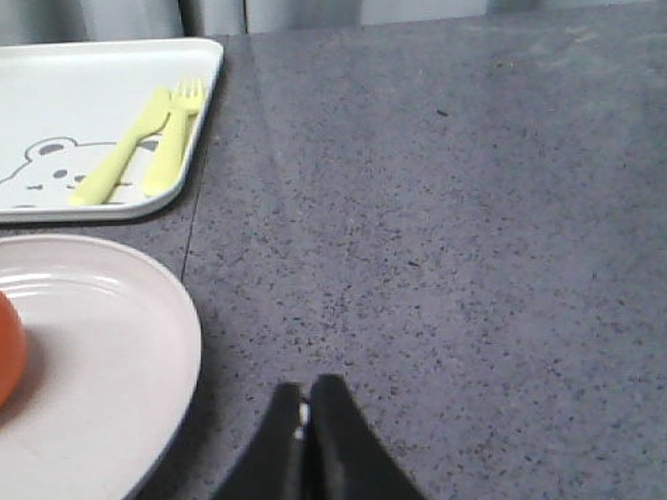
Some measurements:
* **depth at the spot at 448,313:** 0.338 m.
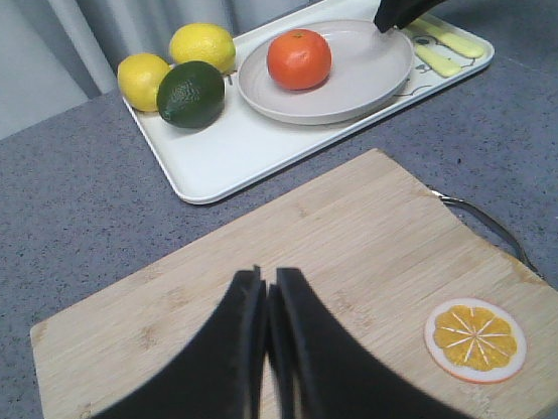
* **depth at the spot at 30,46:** 0.569 m.
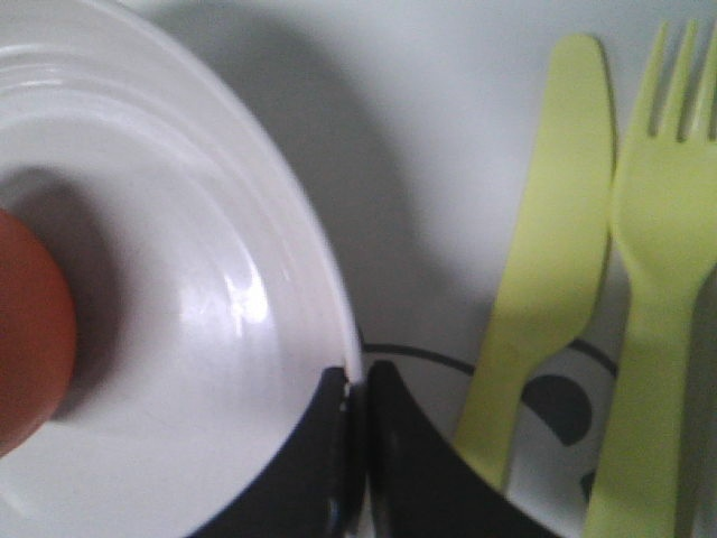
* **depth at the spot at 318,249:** 0.113 m.
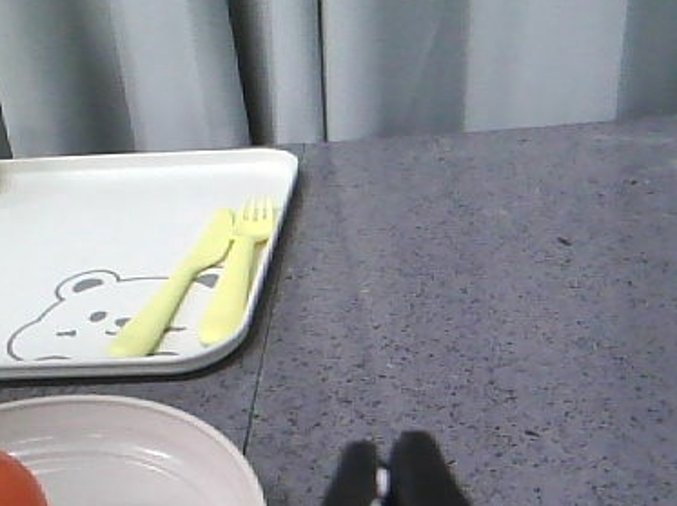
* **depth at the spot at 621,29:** 0.656 m.
